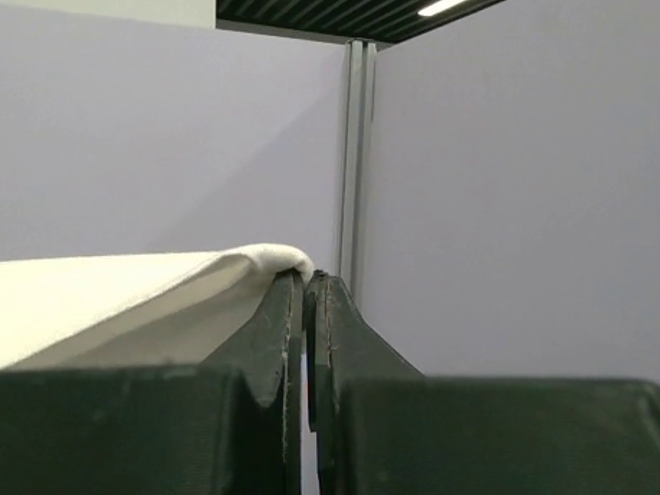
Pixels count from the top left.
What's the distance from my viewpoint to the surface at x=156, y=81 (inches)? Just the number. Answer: 25.5
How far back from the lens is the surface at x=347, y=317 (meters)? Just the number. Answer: 0.109
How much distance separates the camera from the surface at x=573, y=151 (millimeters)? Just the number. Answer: 423
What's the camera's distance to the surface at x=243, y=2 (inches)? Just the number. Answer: 125.3
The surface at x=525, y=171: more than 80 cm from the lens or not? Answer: No.
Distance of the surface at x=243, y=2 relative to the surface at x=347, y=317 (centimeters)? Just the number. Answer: 343.0
